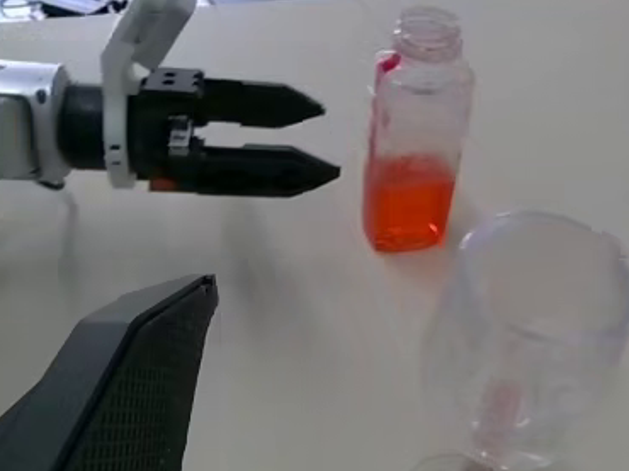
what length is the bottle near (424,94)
Roughly 15.8 cm.

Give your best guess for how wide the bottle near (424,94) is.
The bottle near (424,94): about 5.6 cm.

